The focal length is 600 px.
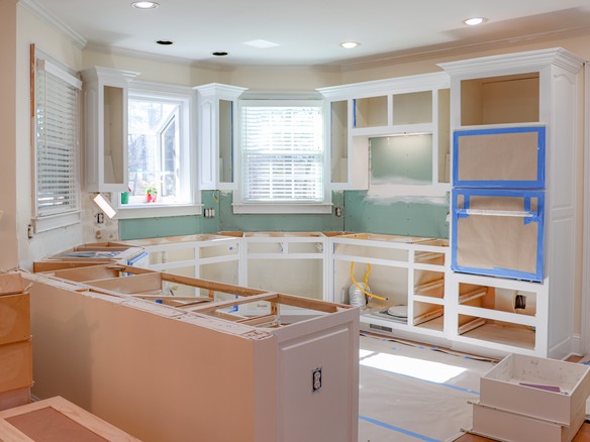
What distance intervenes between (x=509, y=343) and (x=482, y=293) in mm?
577

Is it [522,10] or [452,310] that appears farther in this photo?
[452,310]

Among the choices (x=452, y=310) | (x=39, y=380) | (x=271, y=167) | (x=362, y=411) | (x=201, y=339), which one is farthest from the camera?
(x=271, y=167)

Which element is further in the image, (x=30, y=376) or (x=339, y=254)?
(x=339, y=254)

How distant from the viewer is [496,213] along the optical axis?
180 inches

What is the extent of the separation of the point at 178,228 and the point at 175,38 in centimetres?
183

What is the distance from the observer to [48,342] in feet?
10.2

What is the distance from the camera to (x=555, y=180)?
4.50 m

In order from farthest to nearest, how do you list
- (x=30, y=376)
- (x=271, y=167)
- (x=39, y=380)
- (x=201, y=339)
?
(x=271, y=167) → (x=39, y=380) → (x=30, y=376) → (x=201, y=339)

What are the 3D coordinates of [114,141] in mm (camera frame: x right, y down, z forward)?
(-1529, -672, 5043)

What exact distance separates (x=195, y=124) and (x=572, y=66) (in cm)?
341

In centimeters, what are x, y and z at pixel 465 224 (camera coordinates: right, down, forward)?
(136, 3, 479)

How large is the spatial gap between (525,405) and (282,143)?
3855 millimetres

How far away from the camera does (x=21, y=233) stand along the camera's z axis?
381cm

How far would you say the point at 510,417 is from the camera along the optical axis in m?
2.93

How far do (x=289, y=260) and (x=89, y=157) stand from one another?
228cm

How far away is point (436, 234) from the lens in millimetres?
5584

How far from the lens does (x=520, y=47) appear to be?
5.01 meters

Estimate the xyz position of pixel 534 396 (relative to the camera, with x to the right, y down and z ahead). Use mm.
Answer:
(1151, 841, 2875)

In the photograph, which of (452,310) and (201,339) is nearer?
(201,339)

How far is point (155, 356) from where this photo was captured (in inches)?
94.0

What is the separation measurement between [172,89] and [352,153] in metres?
1.85

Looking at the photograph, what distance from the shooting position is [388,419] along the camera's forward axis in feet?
12.0
